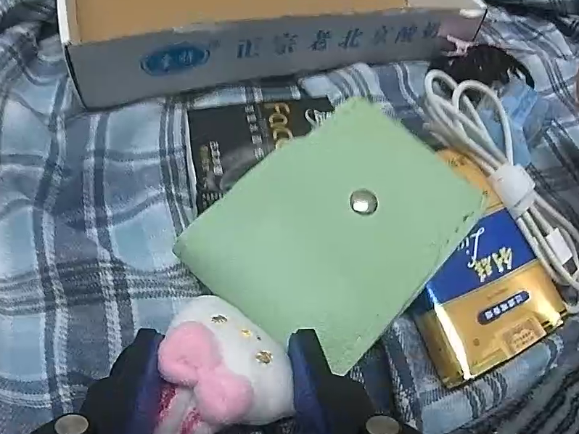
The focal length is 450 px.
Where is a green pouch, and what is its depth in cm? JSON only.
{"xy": [292, 245], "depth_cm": 14.2}
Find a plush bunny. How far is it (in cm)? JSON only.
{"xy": [224, 373], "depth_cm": 10.9}
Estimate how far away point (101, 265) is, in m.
0.150
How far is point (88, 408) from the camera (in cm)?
8.7
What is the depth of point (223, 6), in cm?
26.3
